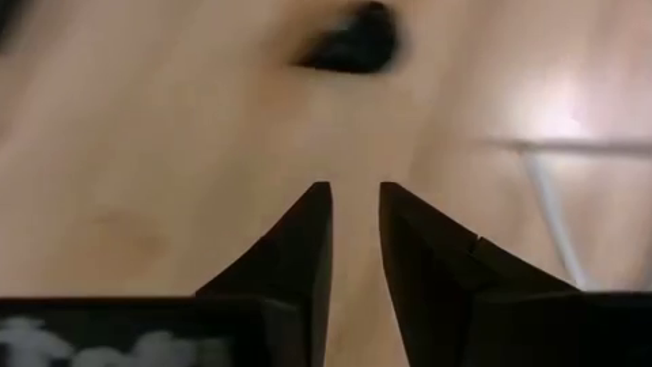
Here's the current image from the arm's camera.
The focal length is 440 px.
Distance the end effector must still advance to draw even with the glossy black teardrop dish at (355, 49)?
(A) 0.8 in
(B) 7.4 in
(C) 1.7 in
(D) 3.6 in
(B) 7.4 in
